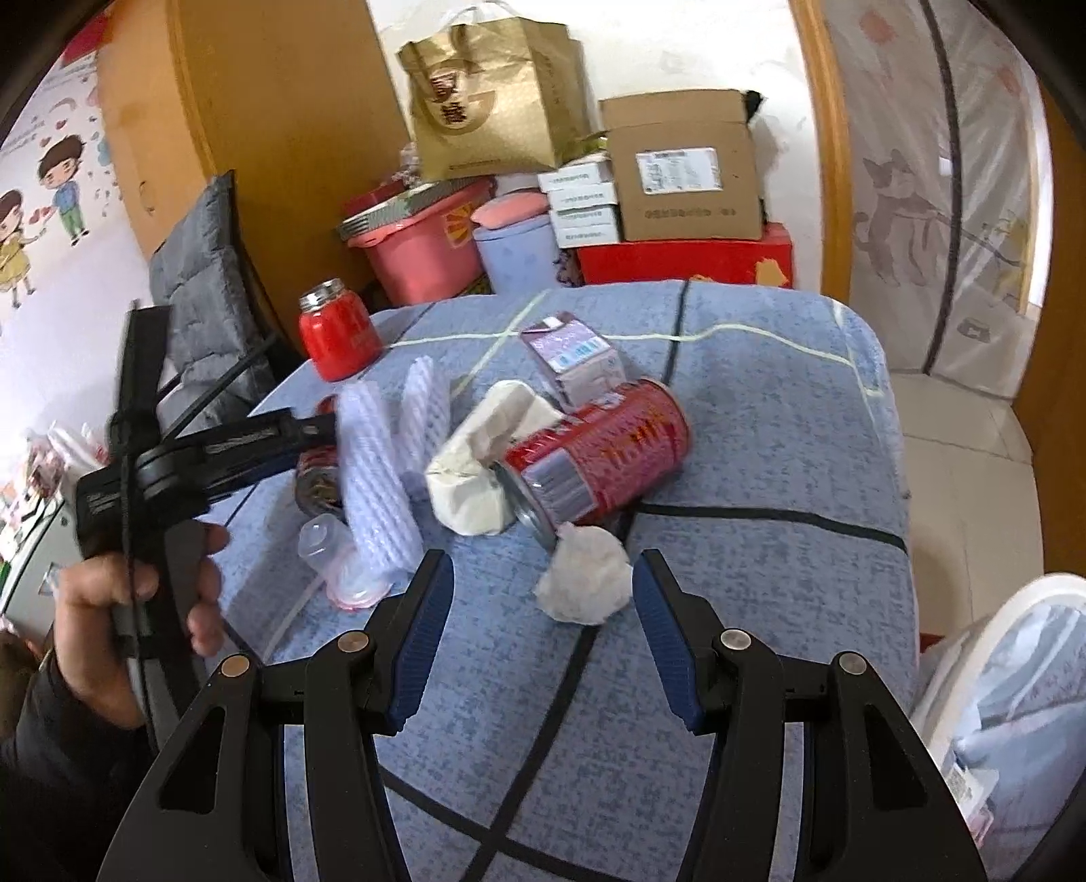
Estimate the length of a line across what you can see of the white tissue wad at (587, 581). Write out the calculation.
True span ≈ 3.9 cm
Edges: (572, 622), (606, 531)
Span in pixels = √((606 - 572)² + (622 - 531)²) = 97 px
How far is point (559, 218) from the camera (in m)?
0.672
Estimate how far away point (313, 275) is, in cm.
71.0
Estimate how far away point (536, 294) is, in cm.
44.2
